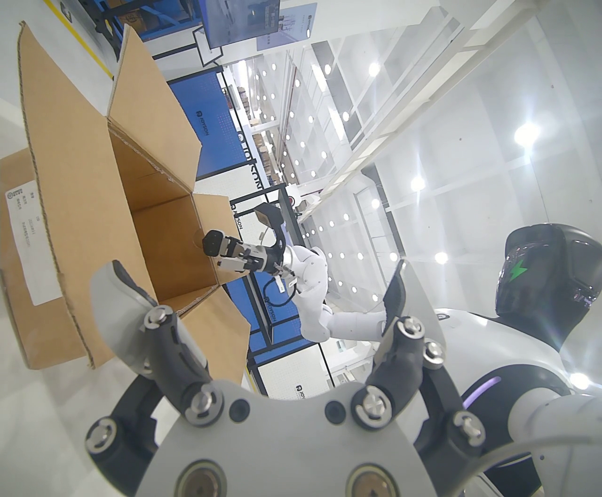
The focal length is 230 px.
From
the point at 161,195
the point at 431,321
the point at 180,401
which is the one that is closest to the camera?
the point at 180,401

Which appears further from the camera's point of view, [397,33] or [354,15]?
[397,33]

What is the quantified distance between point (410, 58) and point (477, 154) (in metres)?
2.122

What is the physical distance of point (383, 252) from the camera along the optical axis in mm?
6182

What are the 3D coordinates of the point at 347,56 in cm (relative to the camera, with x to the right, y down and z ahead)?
(130.4, -430.1, 472.2)

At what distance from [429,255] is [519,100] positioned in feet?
10.257

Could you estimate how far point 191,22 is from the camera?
2332mm

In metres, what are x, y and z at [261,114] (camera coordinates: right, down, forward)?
(-0.807, -4.167, 6.703)

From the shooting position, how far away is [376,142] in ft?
17.396

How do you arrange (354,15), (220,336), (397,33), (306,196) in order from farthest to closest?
1. (306,196)
2. (397,33)
3. (354,15)
4. (220,336)

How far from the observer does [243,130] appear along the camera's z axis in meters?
3.180

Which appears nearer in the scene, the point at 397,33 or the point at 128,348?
the point at 128,348

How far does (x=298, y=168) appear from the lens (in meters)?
7.428

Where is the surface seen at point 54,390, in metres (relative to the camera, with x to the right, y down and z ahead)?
(-0.270, 0.159, 0.234)

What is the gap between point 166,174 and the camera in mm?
387

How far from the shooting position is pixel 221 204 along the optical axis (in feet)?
2.026

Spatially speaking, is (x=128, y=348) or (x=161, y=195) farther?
(x=161, y=195)

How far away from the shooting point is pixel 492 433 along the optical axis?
29.4 centimetres

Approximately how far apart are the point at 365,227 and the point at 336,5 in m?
4.825

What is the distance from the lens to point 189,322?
0.882ft

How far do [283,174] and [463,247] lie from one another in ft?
17.587

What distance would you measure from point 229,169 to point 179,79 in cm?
149.5

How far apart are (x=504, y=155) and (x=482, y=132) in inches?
22.46
